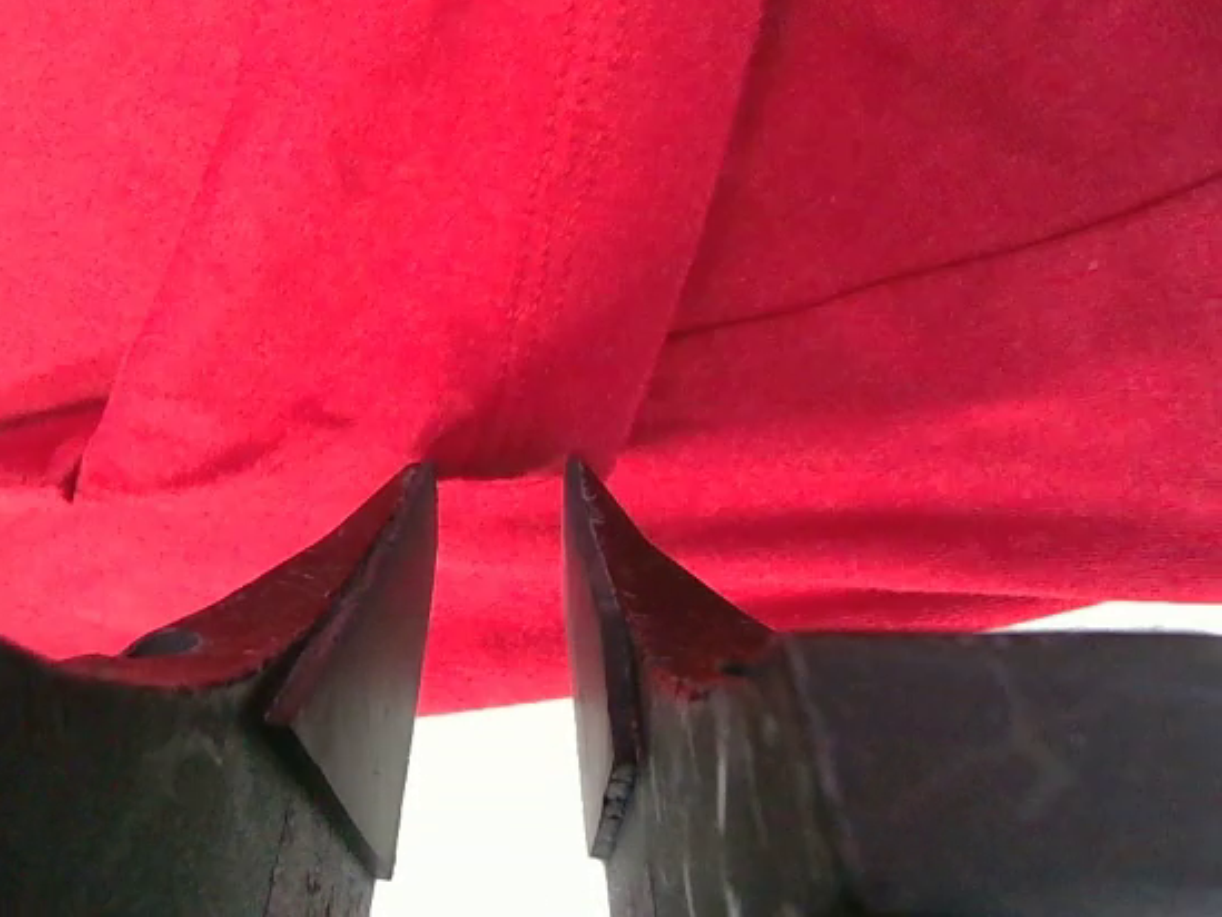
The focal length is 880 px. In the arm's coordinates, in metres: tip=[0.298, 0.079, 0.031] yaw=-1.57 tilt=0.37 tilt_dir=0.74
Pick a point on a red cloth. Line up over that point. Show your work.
Red cloth: pixel (780, 181)
Going straight down, the gripper lands at: (505, 466)
Error right in the image ≈ 0.039 m
Error up in the image ≈ 0.052 m
Image right, in the arm's axes = (cos(yaw), sin(yaw)) = (cos(-1.57), sin(-1.57)) = (0.001, -1.000)
Image up, in the arm's axes = (-sin(yaw), cos(yaw)) = (1.000, 0.001)
Move = error right × image right + error up × image up = 0.039 × (0.001, -1.000) + 0.052 × (1.000, 0.001) = (0.052, -0.039) m
Target = tip + move = (0.298, 0.079) + (0.052, -0.039) = (0.350, 0.040) m
Distance to move = √(0.052² + (-0.039)²) = 0.065 m
Lined up already (within 0.02 m)? 0.065 ≥ 0.02, so no
